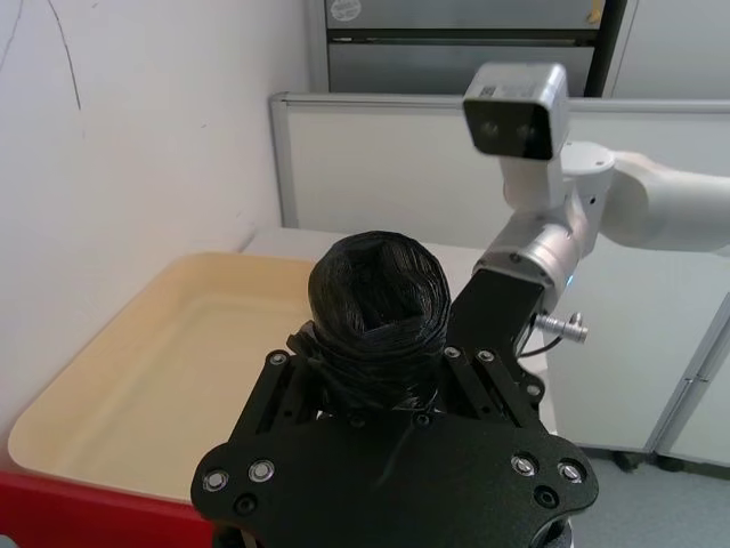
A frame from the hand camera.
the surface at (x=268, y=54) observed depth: 853 millimetres.
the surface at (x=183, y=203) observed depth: 647 millimetres.
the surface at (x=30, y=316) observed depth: 434 millimetres.
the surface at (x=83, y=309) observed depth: 504 millimetres.
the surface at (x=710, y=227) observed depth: 339 millimetres.
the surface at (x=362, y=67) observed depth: 1226 millimetres.
